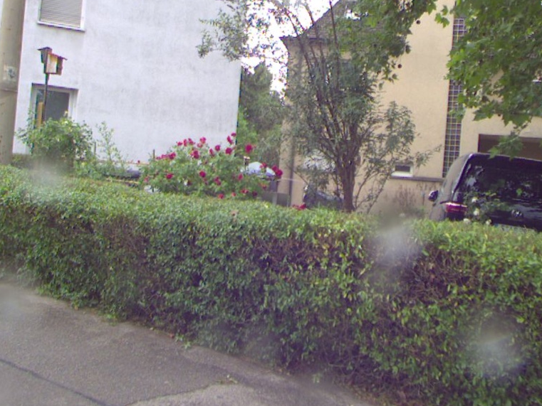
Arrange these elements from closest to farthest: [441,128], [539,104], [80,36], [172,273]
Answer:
[172,273], [539,104], [80,36], [441,128]

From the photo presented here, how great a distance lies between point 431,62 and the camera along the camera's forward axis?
86.5 ft

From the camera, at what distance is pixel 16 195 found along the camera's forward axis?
6.37 metres

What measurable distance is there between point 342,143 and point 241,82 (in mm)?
9206

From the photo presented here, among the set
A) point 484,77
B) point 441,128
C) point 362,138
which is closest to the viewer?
point 362,138

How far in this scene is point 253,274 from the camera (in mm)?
4802

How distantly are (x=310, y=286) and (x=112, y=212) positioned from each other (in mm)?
1903

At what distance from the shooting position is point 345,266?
434 centimetres

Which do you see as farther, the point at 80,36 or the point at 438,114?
the point at 438,114

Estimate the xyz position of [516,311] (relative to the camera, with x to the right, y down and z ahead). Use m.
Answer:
(1.31, 0.56, 3.78)

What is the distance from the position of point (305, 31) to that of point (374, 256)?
8.94ft

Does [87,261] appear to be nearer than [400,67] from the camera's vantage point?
Yes

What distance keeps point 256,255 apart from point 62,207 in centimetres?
205

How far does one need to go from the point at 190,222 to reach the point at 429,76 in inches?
893

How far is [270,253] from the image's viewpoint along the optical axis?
4.86 meters

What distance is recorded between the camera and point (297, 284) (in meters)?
4.94

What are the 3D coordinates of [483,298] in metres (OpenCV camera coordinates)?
(1.19, 0.52, 3.96)

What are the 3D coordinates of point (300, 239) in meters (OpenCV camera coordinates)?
(0.19, 0.23, 4.64)

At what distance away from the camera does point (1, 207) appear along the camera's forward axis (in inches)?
256

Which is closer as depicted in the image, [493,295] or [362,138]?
[493,295]

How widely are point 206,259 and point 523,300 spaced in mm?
2229

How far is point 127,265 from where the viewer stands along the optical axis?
557 cm

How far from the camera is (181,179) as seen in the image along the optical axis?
7.74 m
